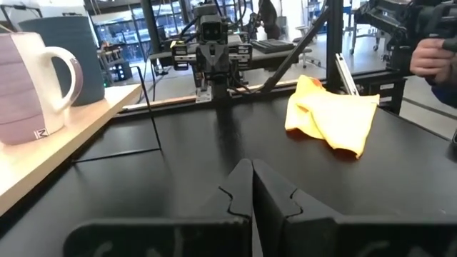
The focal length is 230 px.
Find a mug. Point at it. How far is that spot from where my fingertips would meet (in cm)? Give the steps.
Where the fingertips would meet: pixel (251, 171), depth ≈ 11.0 cm
Mug: pixel (33, 106), depth ≈ 23.4 cm
Ahead = object depth − fingertip depth = 23.4 − 11.0 = 12.4 cm
Right of the fingertips ≈ -21.2 cm
Down from the fingertips ≈ -4.5 cm
Total distance = √(ahead² + right² + down²) = √(12.4² + (-21.2)² + (-4.5)²) = 25.0 cm
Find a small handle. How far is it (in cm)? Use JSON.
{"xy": [53, 52], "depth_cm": 23.7}
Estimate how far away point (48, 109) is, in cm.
24.7
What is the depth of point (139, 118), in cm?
72.6
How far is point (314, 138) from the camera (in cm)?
45.8
